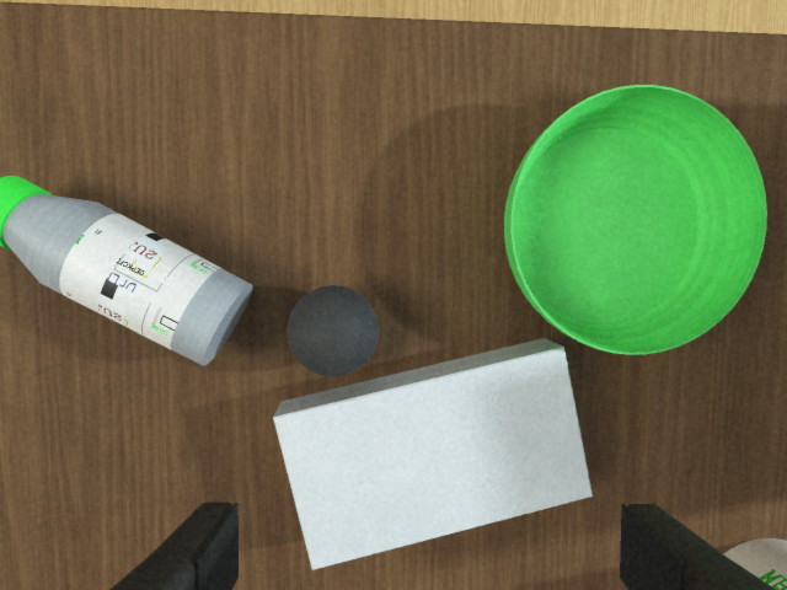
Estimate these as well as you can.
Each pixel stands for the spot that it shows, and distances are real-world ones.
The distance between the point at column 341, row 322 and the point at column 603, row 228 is 14.6 centimeters.
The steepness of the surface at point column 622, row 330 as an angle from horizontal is 62°.
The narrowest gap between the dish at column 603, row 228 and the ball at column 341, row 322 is 6.7 centimeters.
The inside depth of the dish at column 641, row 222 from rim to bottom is 3.1 centimeters.
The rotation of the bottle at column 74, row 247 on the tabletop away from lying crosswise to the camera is 29°.
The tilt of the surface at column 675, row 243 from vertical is 90°.
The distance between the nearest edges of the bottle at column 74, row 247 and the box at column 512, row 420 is 3.9 centimeters.
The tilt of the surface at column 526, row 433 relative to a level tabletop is 0°.
